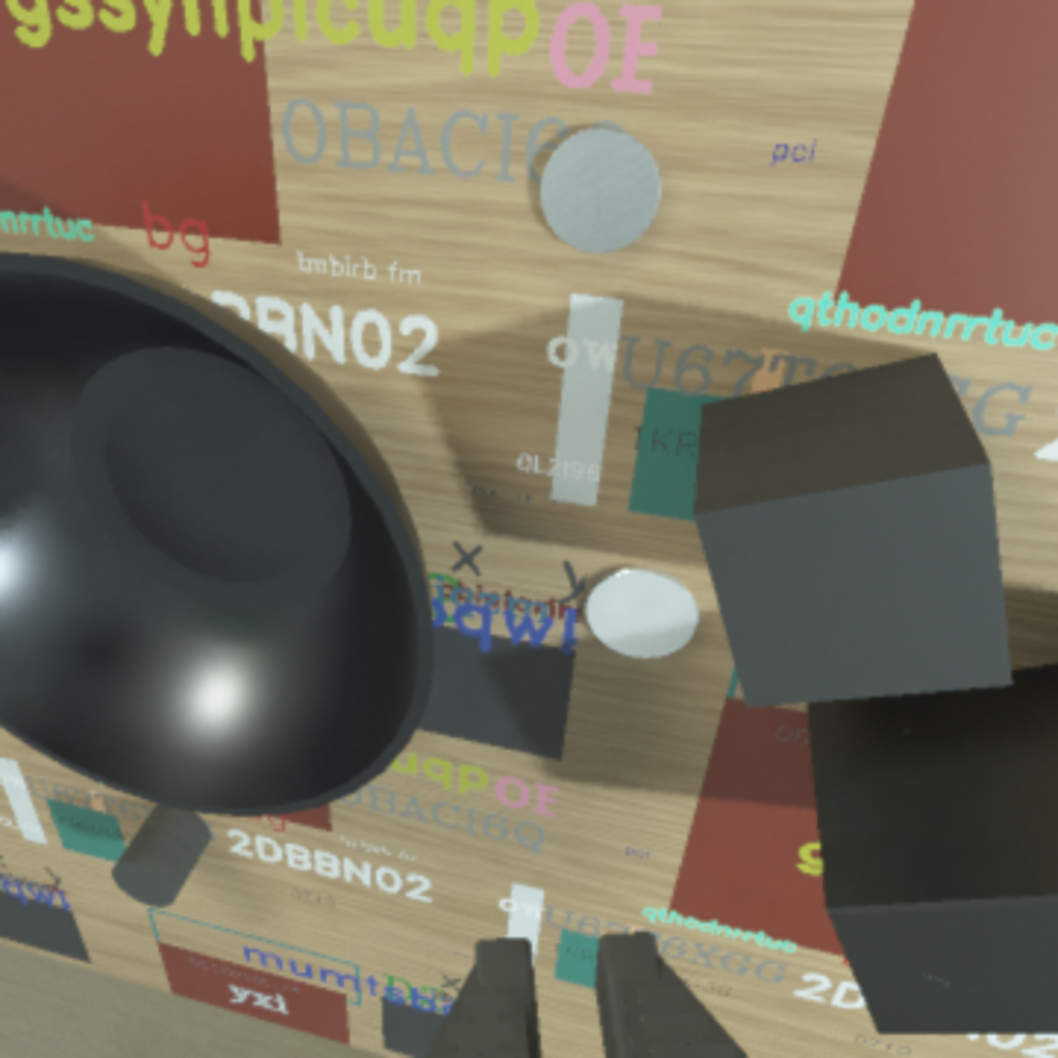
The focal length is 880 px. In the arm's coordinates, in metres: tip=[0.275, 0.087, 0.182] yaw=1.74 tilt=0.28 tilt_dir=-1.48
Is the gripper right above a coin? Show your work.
Coin: at (642, 612)
Going straight down, the gripper lands at: (635, 536)
Error right in the image ≈ 0.003 m
Error up in the image ≈ -0.020 m
Image right, in the arm's axes = (cos(yaw), sin(yaw)) = (cos(1.74), sin(1.74)) = (-0.168, 0.986)
Image up, in the arm's axes = (-sin(yaw), cos(yaw)) = (-0.986, -0.168)
Move = error right × image right + error up × image up = 0.003 × (-0.168, 0.986) + (-0.020) × (-0.986, -0.168) = (0.019, 0.006) m
Goal = tip + move = (0.275, 0.087) + (0.019, 0.006) = (0.294, 0.093) m
Length of the move = √(0.019² + 0.006²) = 0.01992 m
Lined up (within 0.02 m)? 0.01992 < 0.02, so yes
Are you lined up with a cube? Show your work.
Cube: at (853, 536)
Going straight down, the gripper lands at: (635, 536)
Error right in the image ≈ 0.034 m
Error up in the image ≈ 0.031 m
Image right, in the arm's axes = (cos(yaw), sin(yaw)) = (cos(1.74), sin(1.74)) = (-0.168, 0.986)
Image up, in the arm's axes = (-sin(yaw), cos(yaw)) = (-0.986, -0.168)
Move = error right × image right + error up × image up = 0.034 × (-0.168, 0.986) + 0.031 × (-0.986, -0.168) = (-0.036, 0.028) m
Goal = tip + move = (0.275, 0.087) + (-0.036, 0.028) = (0.239, 0.115) m
Length of the move = √((-0.036)² + 0.028²) = 0.046 m
Lined up (within 0.02 m)? 0.046 ≥ 0.02, so no
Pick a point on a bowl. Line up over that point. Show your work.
Bowl: at (127, 530)
Going straight down, the gripper lands at: (635, 536)
Error right in the image ≈ -0.126 m
Error up in the image ≈ -0.012 m
Image right, in the arm's axes = (cos(yaw), sin(yaw)) = (cos(1.74), sin(1.74)) = (-0.168, 0.986)
Image up, in the arm's axes = (-sin(yaw), cos(yaw)) = (-0.986, -0.168)
Move = error right × image right + error up × image up = -0.126 × (-0.168, 0.986) + (-0.012) × (-0.986, -0.168) = (0.033, -0.122) m
Goal = tip + move = (0.275, 0.087) + (0.033, -0.122) = (0.308, -0.035) m
Length of the move = √(0.033² + (-0.122)²) = 0.126 m
Already lined up (within 0.02 m)? 0.126 ≥ 0.02, so no
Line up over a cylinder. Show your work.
Cylinder: at (163, 856)
Going straight down, the gripper lands at: (635, 536)
Error right in the image ≈ -0.135 m
Error up in the image ≈ -0.127 m
Image right, in the arm's axes = (cos(yaw), sin(yaw)) = (cos(1.74), sin(1.74)) = (-0.168, 0.986)
Image up, in the arm's axes = (-sin(yaw), cos(yaw)) = (-0.986, -0.168)
Move = error right × image right + error up × image up = -0.135 × (-0.168, 0.986) + (-0.127) × (-0.986, -0.168) = (0.148, -0.112) m
Goal = tip + move = (0.275, 0.087) + (0.148, -0.112) = (0.423, -0.025) m
Length of the move = √(0.148² + (-0.112)²) = 0.186 m
Already lined up (within 0.02 m)? 0.186 ≥ 0.02, so no
